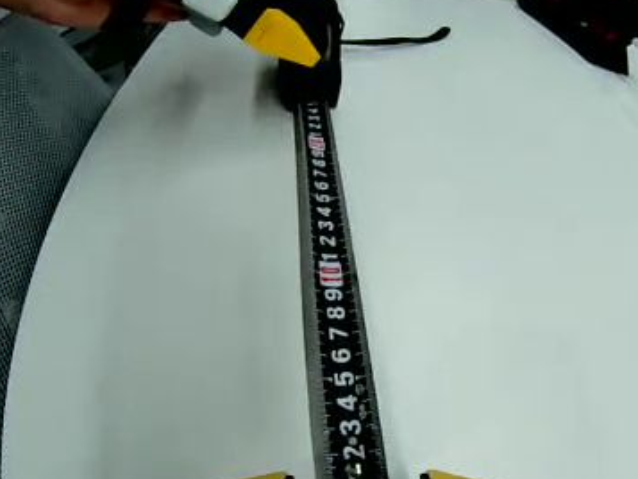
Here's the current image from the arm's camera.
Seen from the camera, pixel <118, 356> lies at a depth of 17 cm.
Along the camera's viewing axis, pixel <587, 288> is 17 cm out.
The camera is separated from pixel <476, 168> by 23 cm.
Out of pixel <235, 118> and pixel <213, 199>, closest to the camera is pixel <213, 199>.
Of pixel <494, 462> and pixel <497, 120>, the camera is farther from pixel <497, 120>.
